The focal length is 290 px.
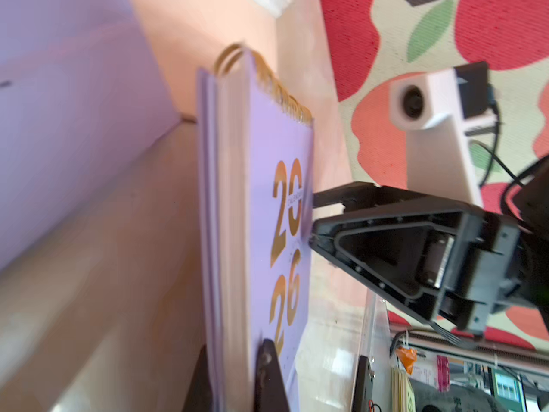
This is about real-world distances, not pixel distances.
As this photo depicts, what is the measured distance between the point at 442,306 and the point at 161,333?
0.142 metres

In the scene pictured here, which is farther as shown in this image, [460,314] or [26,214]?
[460,314]

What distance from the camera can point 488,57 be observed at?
0.377 metres

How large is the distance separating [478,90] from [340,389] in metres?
0.318

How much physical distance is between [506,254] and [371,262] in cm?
6.4

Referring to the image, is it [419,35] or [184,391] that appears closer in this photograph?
[184,391]

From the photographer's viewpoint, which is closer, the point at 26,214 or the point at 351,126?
the point at 26,214

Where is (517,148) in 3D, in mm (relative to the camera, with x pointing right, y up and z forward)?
(303, 71, 432)

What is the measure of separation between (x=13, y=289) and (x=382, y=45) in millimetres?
443

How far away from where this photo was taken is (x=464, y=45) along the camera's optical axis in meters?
0.375

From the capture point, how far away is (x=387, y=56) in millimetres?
402

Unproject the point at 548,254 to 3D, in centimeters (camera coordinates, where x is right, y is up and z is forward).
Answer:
(15.3, -2.5, 19.8)

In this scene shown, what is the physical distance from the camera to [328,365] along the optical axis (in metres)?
0.317

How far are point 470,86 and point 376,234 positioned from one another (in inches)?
3.38

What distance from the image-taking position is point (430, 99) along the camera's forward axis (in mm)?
166

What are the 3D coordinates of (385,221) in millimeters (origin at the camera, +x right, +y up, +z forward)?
(61, -8, 180)

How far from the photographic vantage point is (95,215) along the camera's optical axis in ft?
0.272

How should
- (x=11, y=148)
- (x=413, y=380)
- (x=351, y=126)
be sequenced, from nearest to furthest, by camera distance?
(x=11, y=148) → (x=351, y=126) → (x=413, y=380)

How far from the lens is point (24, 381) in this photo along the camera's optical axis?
6.7 centimetres

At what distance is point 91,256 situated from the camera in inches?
3.26

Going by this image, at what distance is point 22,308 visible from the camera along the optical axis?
66 mm

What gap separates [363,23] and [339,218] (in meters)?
0.312

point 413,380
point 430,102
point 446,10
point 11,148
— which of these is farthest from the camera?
point 413,380
